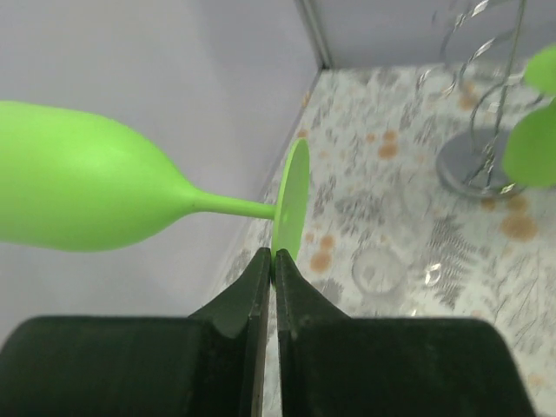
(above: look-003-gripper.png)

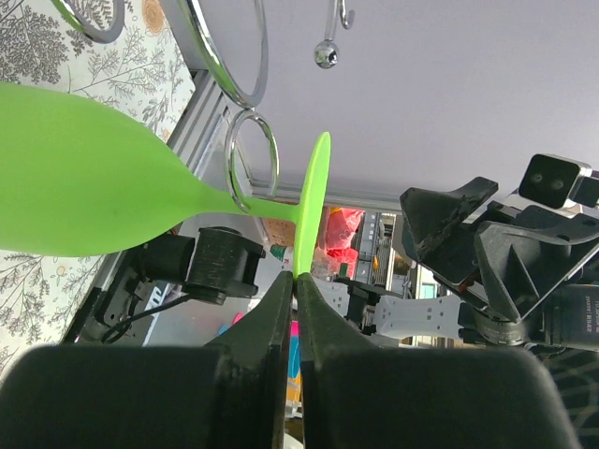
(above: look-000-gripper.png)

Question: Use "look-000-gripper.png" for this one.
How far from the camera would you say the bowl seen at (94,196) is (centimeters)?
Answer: The camera is separated from the bowl seen at (94,196) by 15.1 centimeters.

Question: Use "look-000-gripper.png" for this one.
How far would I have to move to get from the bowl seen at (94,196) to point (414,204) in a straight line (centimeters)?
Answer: A straight line from the bowl seen at (94,196) to point (414,204) would be 21.3 centimeters long.

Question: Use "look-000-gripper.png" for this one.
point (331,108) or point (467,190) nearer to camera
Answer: The nearer to the camera, of point (331,108) and point (467,190), is point (467,190).

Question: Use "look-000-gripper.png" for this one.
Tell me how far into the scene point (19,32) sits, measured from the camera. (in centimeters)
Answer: The estimated depth of point (19,32) from the camera is 28.6 centimeters.

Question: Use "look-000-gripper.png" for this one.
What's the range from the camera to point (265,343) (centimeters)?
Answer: From the look of it, point (265,343) is 7.6 centimeters from the camera.

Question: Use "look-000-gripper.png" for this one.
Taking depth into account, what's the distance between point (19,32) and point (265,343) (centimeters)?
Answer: A string stretched from point (19,32) to point (265,343) would measure 35.1 centimeters.

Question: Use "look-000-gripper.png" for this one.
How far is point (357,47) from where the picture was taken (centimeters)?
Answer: Point (357,47) sits 50.6 centimeters from the camera.

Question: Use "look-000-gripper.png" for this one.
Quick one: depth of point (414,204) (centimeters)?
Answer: In camera coordinates, point (414,204) has a depth of 27.6 centimeters.

